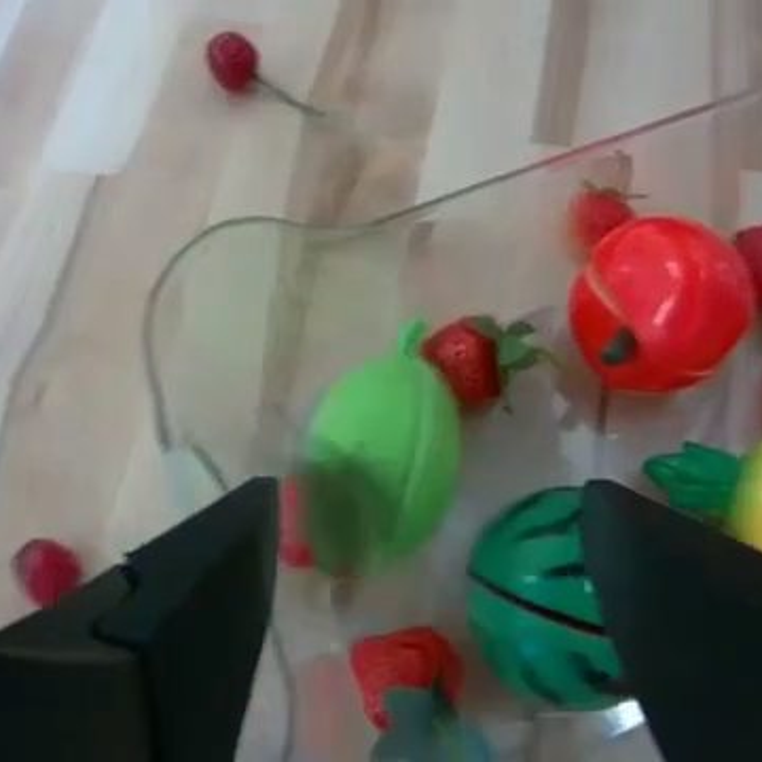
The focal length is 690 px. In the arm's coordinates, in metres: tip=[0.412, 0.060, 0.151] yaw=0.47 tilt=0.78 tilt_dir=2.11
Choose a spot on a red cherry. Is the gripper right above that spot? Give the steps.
Red cherry: pixel (47, 564)
Going straight down, the gripper lands at: (429, 612)
Error right in the picture ≈ -0.132 m
Error up in the picture ≈ 0.014 m
Picture right, in the arm's axes = (cos(yaw), sin(yaw)) = (cos(0.47), sin(0.47)) = (0.892, 0.453)
Picture up, in the arm's axes = (-sin(yaw), cos(yaw)) = (-0.453, 0.892)
Move = error right × picture right + error up × picture up = -0.132 × (0.892, 0.453) + 0.014 × (-0.453, 0.892) = (-0.124, -0.047) m
New position = tip + move = (0.412, 0.060) + (-0.124, -0.047) = (0.288, 0.013) m
Distance to move = √((-0.124)² + (-0.047)²) = 0.133 m
Lined up (within 0.02 m)? 0.133 ≥ 0.02, so no
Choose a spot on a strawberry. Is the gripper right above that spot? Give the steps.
Strawberry: pixel (409, 657)
Going straight down, the gripper lands at: (429, 612)
Error right in the picture ≈ -0.006 m
Error up in the picture ≈ -0.016 m
Picture right, in the arm's axes = (cos(yaw), sin(yaw)) = (cos(0.47), sin(0.47)) = (0.892, 0.453)
Picture up, in the arm's axes = (-sin(yaw), cos(yaw)) = (-0.453, 0.892)
Move = error right × picture right + error up × picture up = -0.006 × (0.892, 0.453) + (-0.016) × (-0.453, 0.892) = (0.002, -0.017) m
New position = tip + move = (0.412, 0.060) + (0.002, -0.017) = (0.414, 0.043) m
Distance to move = √(0.002² + (-0.017)²) = 0.017 m
Lined up (within 0.02 m)? 0.017 < 0.02, so yes
